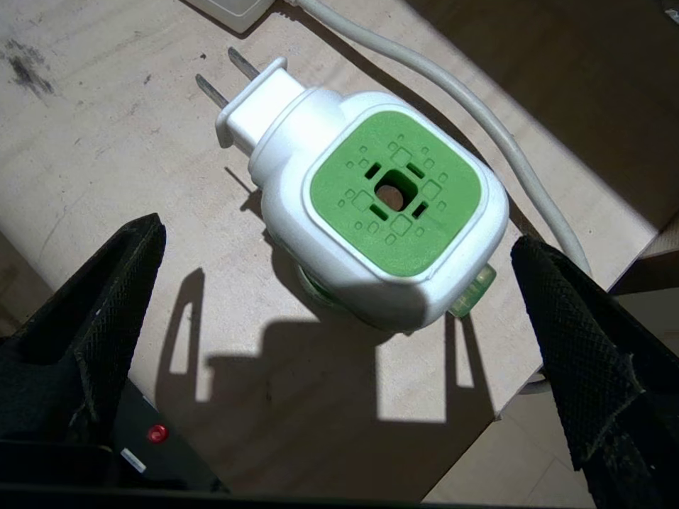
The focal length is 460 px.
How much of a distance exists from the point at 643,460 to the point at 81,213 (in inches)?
7.90

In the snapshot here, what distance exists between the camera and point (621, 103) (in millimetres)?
228

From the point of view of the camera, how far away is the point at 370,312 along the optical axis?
0.384 feet

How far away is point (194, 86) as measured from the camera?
204 millimetres

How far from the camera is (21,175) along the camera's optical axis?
187 mm

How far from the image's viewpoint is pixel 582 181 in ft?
0.714

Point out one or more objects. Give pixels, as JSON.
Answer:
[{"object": "white cord", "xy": [485, 119]}]

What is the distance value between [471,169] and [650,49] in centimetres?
18.7

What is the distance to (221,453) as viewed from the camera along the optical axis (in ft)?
0.579

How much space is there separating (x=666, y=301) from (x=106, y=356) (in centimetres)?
23.2

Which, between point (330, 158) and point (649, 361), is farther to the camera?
point (330, 158)

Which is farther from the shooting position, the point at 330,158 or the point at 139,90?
the point at 139,90

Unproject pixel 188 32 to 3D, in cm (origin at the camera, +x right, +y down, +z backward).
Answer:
(-7.2, -10.5, -20.9)

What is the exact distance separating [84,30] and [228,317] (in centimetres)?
15.2

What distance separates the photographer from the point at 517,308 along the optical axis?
7.93 inches

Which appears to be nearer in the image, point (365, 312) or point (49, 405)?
point (49, 405)

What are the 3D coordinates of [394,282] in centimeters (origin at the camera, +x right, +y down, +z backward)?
(1.2, 0.7, -11.0)

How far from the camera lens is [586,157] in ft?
0.723
